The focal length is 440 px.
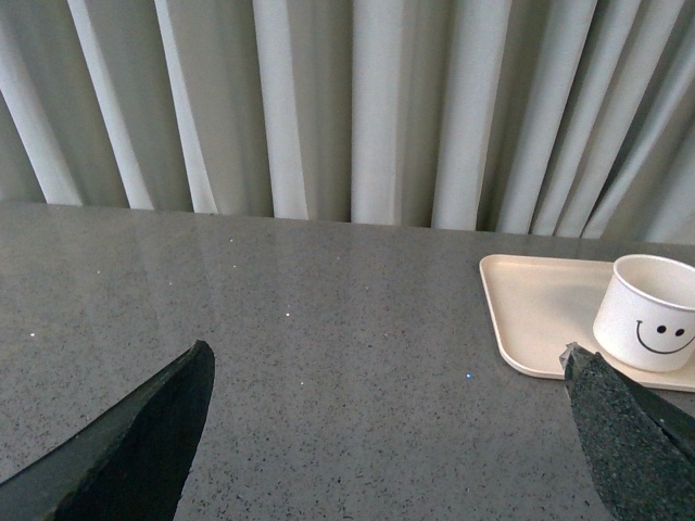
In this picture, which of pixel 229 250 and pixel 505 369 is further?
pixel 229 250

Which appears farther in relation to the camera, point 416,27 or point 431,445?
point 416,27

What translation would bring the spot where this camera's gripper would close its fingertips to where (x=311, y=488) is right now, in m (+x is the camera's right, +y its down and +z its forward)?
(-0.035, 0.143, 0.219)

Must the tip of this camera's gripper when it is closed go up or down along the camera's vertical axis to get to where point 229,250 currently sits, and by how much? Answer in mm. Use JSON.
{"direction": "up", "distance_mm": 46}

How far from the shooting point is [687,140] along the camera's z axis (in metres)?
0.58

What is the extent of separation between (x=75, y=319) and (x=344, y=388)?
322mm

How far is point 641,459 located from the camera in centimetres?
7.6

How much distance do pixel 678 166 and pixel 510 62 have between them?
28.3 centimetres

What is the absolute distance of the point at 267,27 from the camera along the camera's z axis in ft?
1.77

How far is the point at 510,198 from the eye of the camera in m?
0.66

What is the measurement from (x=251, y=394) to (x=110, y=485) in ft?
1.14

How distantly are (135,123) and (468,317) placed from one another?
55.9cm

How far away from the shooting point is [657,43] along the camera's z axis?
1.678 ft

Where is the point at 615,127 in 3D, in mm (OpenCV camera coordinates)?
(356, -186, 570)

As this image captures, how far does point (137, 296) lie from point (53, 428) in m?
0.19

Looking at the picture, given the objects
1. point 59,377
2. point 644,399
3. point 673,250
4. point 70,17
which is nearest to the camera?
point 644,399

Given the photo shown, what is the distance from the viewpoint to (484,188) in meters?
0.68

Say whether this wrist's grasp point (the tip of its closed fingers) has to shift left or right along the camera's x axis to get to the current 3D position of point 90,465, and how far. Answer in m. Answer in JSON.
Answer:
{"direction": "left", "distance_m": 0.046}

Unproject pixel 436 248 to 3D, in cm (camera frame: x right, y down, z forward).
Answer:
(13.1, -2.8, 63.8)

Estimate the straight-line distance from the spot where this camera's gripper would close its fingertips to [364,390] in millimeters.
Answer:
314

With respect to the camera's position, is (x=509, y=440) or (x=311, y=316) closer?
(x=509, y=440)

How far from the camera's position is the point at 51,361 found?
1.411 feet

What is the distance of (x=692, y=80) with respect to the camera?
0.53m

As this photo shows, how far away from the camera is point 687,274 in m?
0.42

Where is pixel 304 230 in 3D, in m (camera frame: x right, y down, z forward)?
(-0.066, -0.058, 0.682)

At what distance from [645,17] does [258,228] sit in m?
0.57

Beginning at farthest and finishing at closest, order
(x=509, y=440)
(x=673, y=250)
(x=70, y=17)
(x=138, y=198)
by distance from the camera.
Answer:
(x=138, y=198), (x=673, y=250), (x=70, y=17), (x=509, y=440)
